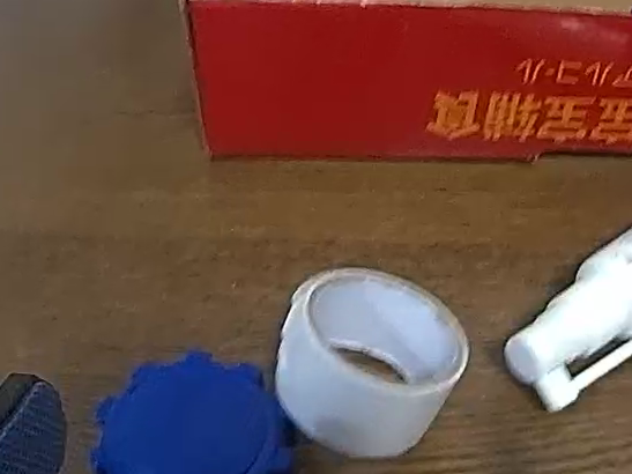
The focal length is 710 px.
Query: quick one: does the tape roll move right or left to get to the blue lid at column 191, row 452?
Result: Left.
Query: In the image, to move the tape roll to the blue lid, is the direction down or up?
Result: Down.
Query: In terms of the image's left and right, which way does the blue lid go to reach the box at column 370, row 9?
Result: Right.
